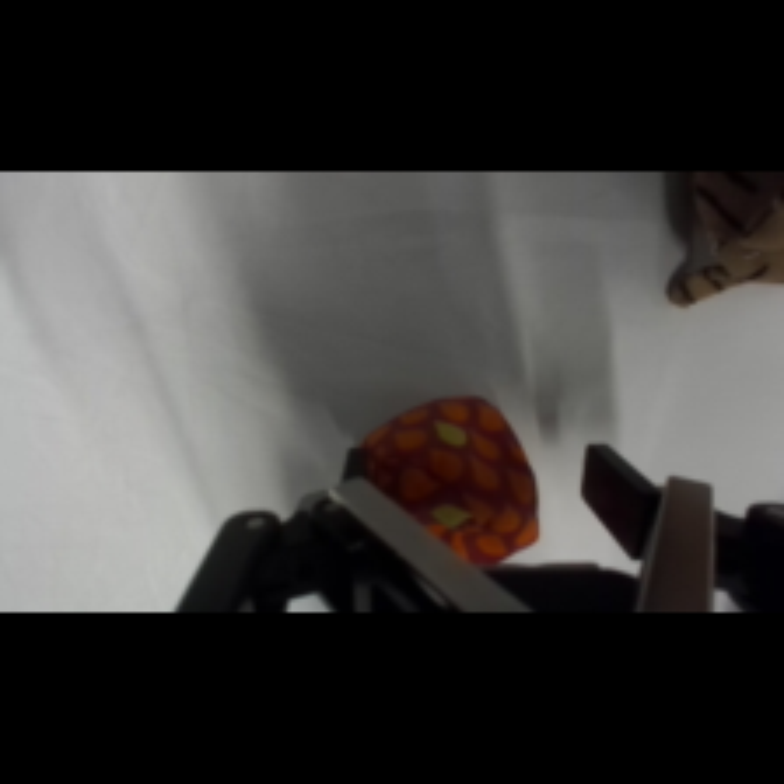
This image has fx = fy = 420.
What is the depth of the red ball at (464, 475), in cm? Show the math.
True size ≈ 5.9 cm
Opposite edges: (404, 415), (530, 541)
Apparent size = √((530 − 404)² + (541 − 415)²) = 178 px
Depth = focal length × true size ÷ apparent size = 420 × 5.9 ÷ 178 = 13.9 cm
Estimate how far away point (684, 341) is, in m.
0.175
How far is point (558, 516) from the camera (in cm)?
19.2
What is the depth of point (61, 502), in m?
0.183
